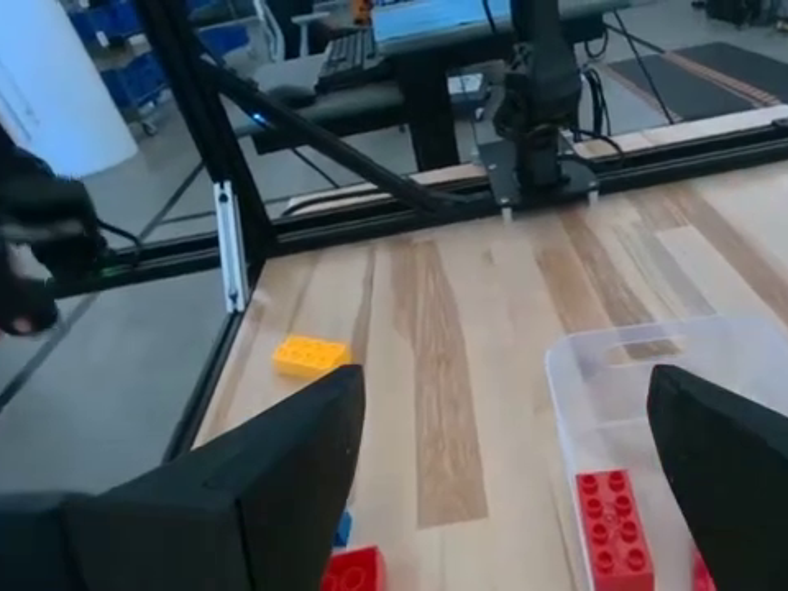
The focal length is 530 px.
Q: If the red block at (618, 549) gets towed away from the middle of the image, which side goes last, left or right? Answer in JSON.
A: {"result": "left"}
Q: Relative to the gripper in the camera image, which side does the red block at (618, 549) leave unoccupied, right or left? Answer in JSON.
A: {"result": "left"}
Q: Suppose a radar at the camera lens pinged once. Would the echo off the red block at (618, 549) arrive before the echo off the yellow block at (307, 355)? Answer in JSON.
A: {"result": "yes"}
